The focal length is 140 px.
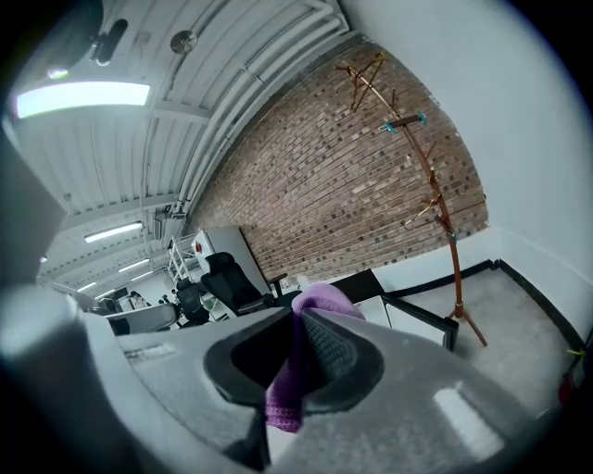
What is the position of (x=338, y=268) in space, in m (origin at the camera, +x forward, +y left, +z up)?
(1.392, -0.427, -0.309)

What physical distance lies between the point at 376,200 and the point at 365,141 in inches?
19.79

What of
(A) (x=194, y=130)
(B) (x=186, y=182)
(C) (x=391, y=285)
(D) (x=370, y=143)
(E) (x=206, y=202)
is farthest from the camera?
(E) (x=206, y=202)

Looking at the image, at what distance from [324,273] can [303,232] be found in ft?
1.658

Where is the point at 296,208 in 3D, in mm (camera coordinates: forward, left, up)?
(1442, 2, 308)

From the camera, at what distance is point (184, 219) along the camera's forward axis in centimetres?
284.6

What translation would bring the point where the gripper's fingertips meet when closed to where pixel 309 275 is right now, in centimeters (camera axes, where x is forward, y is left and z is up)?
(150.2, -14.6, -38.6)

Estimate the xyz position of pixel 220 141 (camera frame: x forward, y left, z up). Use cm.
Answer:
(146.5, 99.8, 125.8)

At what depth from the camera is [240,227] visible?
6.501 ft

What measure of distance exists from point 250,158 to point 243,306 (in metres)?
1.627

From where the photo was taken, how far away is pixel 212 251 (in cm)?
150.6

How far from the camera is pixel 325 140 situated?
109.6cm

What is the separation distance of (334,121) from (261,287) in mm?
2117

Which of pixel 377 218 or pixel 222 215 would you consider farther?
pixel 222 215

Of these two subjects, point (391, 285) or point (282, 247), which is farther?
point (282, 247)

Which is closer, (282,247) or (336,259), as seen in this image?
(336,259)

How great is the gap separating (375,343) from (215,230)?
1.918m

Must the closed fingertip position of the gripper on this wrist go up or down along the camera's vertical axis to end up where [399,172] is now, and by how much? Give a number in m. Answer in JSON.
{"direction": "up", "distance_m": 0.566}

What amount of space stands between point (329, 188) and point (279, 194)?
1.853ft

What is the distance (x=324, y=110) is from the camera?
1.005 meters

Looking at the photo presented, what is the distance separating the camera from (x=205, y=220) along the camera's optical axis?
2.514 m

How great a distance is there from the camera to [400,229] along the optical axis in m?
1.006

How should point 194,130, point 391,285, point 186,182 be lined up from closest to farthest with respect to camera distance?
point 391,285, point 194,130, point 186,182

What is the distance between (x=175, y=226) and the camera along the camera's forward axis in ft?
9.831

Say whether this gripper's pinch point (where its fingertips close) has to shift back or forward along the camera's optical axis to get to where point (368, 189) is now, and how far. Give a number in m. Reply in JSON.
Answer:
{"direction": "forward", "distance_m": 0.949}

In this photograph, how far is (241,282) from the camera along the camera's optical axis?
1262 millimetres

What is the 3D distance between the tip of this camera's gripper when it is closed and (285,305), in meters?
1.201
